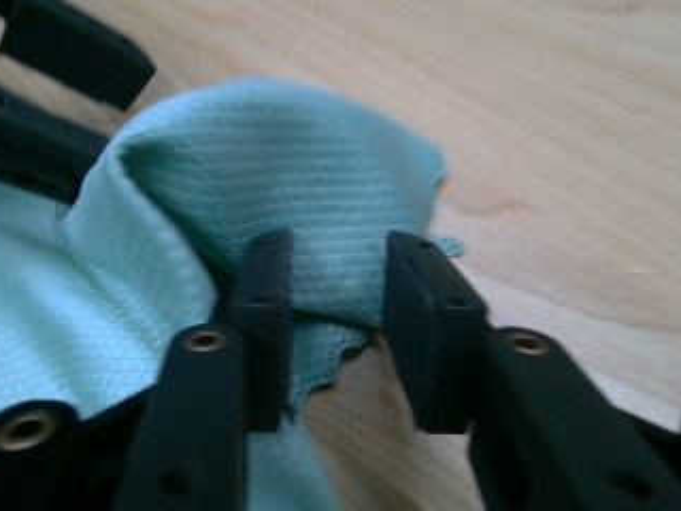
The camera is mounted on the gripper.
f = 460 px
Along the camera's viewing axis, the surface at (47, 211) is 142 millimetres out.
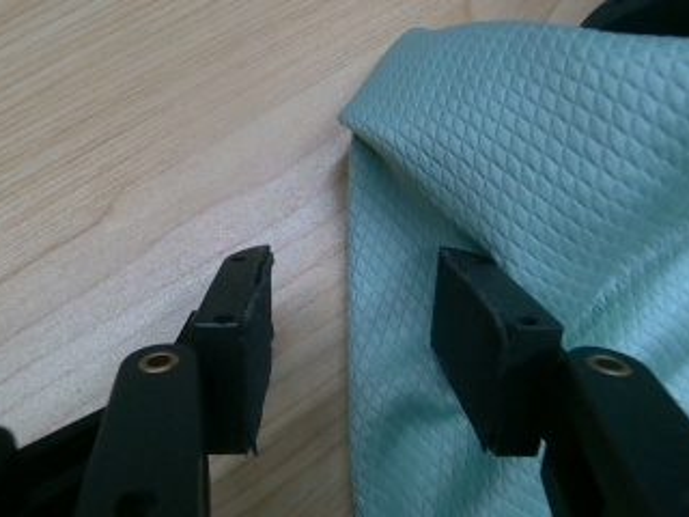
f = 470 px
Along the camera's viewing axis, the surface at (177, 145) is 129 millimetres out.
